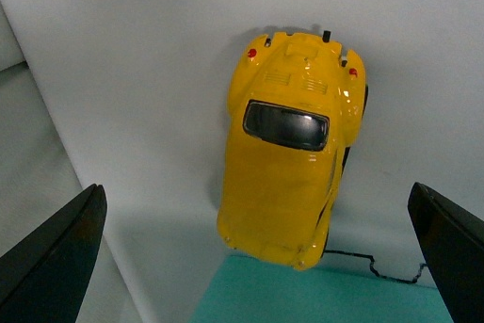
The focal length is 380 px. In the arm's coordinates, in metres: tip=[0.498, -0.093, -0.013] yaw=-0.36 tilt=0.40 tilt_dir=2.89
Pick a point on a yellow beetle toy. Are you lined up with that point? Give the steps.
Yellow beetle toy: pixel (293, 150)
Spot straight below the gripper: (271, 143)
Offset right in the picture ≈ 0.008 m
Offset up in the picture ≈ 0.000 m
Picture right, in the arm's axes = (cos(yaw), sin(yaw)) = (cos(-0.36), sin(-0.36)) = (0.936, -0.352)
Picture up, in the arm's axes = (-sin(yaw), cos(yaw)) = (0.352, 0.936)
Move = offset right × picture right + offset up × picture up = 0.008 × (0.936, -0.352) + 0.000 × (0.352, 0.936) = (0.007, -0.003) m
New position = tip + move = (0.498, -0.093) + (0.007, -0.003) = (0.505, -0.096) m
Length of the move = √(0.007² + (-0.003)²) = 0.008 m
Lined up (within 0.02 m)? 0.008 < 0.02, so yes
